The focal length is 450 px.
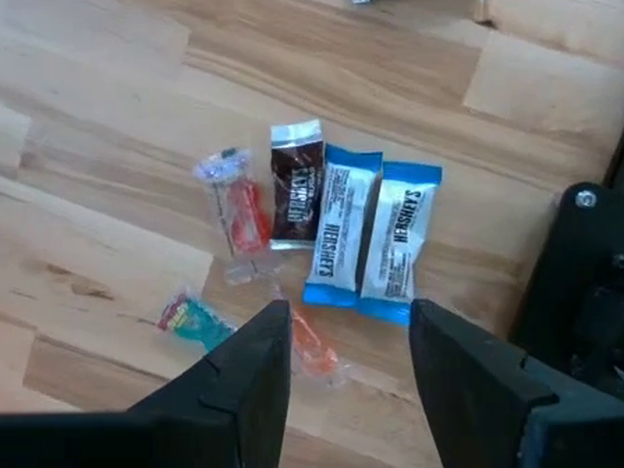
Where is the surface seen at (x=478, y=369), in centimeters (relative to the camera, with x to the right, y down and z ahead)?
(2.6, 2.1, 7.1)

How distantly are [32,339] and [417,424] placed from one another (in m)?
0.26

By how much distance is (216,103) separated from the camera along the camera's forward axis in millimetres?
279

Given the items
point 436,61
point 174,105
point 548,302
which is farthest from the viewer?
point 174,105

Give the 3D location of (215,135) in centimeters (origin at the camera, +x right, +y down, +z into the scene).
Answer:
(-6.0, -6.1, 28.0)

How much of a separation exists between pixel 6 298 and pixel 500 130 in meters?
0.34

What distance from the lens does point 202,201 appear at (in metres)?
0.28

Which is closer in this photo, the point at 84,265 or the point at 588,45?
the point at 588,45

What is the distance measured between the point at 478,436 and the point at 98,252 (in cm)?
27.9

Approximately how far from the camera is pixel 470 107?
0.26 m

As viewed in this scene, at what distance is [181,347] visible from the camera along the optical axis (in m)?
0.29

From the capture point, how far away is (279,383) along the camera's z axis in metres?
0.09

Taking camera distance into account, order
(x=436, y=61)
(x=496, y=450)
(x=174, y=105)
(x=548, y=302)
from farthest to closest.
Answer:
(x=174, y=105) > (x=436, y=61) > (x=548, y=302) > (x=496, y=450)

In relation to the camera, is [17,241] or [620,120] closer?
[620,120]

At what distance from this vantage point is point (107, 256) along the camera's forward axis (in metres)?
0.29

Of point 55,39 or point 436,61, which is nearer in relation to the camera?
point 436,61

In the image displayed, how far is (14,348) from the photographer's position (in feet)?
1.00

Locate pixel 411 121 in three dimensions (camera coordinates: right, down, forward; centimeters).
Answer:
(5.8, -6.6, 26.5)

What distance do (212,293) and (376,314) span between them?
10.4 cm

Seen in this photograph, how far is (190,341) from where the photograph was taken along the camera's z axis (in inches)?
11.41

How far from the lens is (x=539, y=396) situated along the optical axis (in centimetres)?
6.1

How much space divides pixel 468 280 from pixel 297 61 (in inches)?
6.52

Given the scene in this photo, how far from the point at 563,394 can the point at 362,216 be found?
19.3cm
